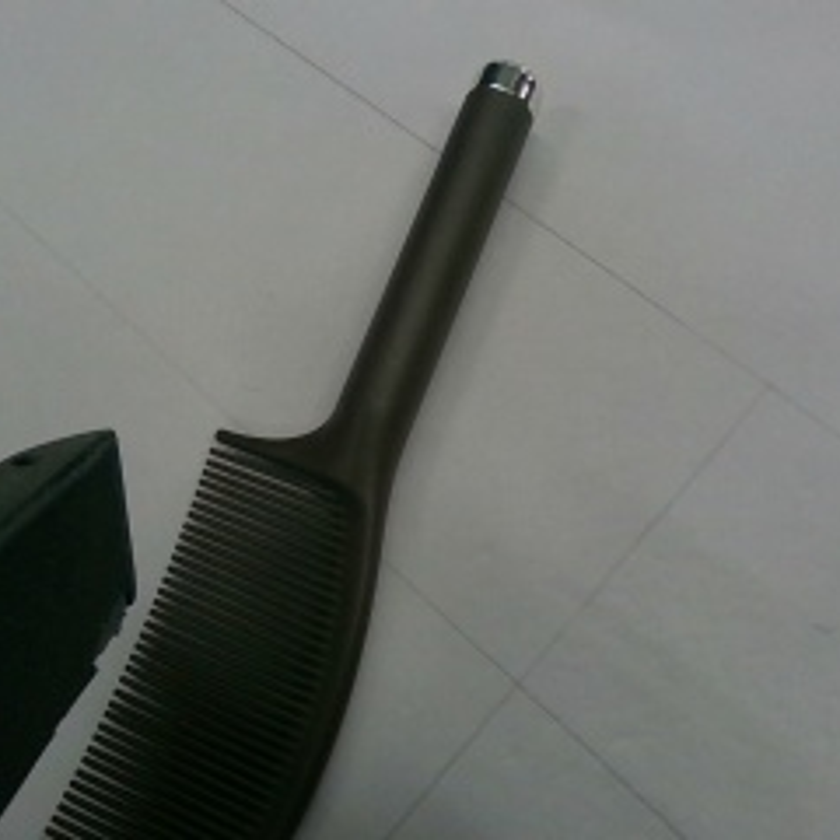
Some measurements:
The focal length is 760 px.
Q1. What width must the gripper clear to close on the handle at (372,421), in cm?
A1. I'd say 1.6 centimetres.

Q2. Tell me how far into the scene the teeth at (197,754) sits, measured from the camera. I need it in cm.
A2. 16.8 centimetres from the camera.

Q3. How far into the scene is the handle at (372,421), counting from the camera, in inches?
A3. Looks like 6.9 inches.

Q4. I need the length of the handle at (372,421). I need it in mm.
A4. It comes to about 111 millimetres.

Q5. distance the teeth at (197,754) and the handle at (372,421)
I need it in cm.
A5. About 8.3 centimetres apart.

